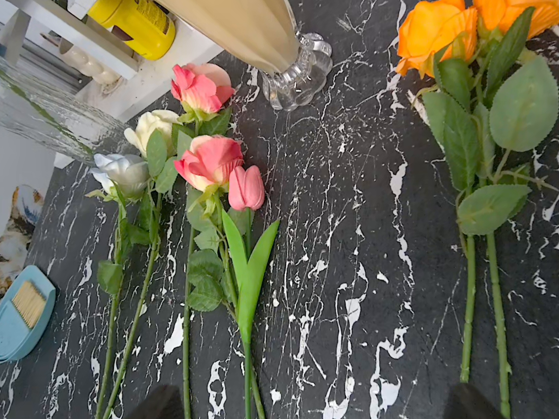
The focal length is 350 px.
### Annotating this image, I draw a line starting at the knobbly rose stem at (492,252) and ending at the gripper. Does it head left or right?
left

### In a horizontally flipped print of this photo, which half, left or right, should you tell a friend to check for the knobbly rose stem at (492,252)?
left

